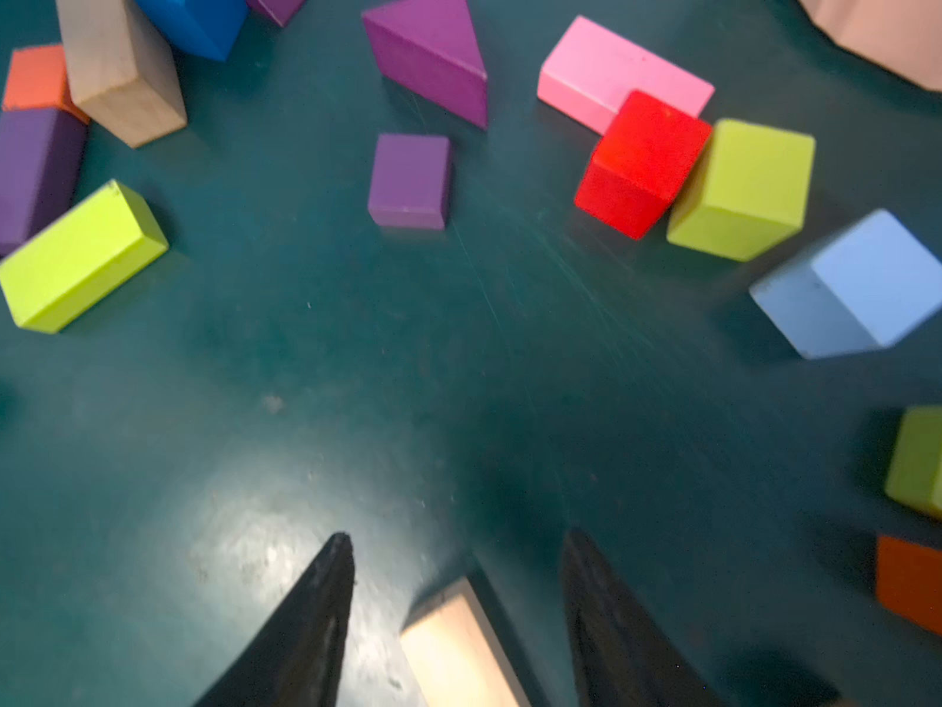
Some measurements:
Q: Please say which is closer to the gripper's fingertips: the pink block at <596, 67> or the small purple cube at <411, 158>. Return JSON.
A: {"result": "small purple cube"}
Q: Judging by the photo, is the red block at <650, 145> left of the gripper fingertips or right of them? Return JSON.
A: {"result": "right"}
